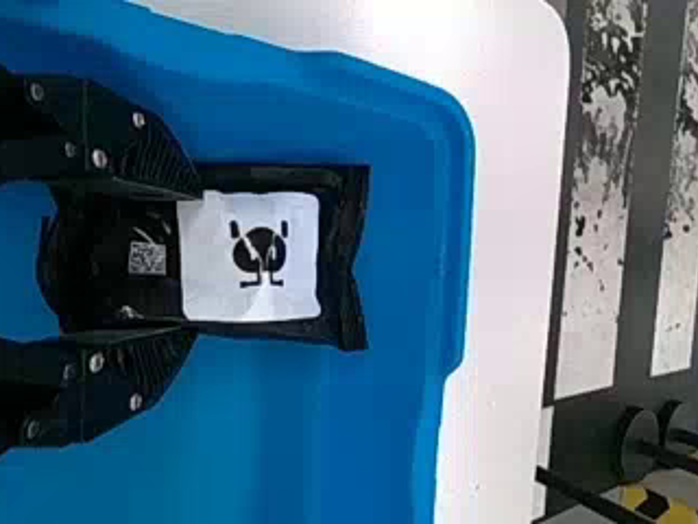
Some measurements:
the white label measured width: 6 centimetres
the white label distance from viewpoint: 21 centimetres
